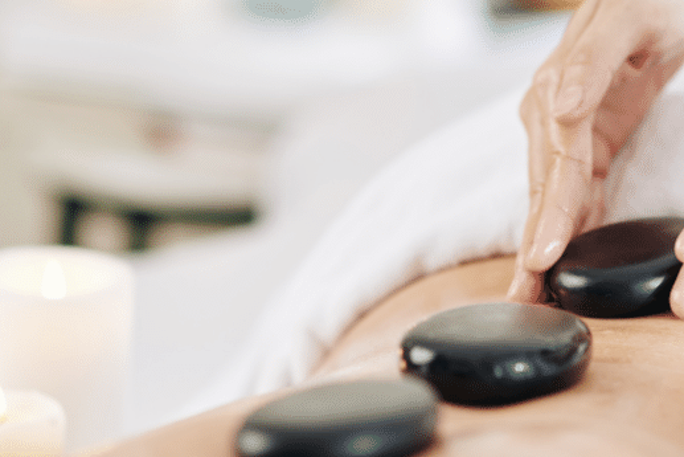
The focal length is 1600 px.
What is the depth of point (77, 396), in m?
0.845
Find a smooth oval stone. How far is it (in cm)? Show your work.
Pixel: (336, 431)
Endpoints: (238, 452), (437, 409)
Apparent size = sqrt((437 - 238)^2 + (452 - 409)^2) = 204 px
Physical size ≈ 7.3 cm
Distance from the camera = focal length * physical size / apparent size = 1600 * 7.3 / 204 = 57.3 cm
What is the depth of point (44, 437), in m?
0.750
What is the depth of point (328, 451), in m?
0.567
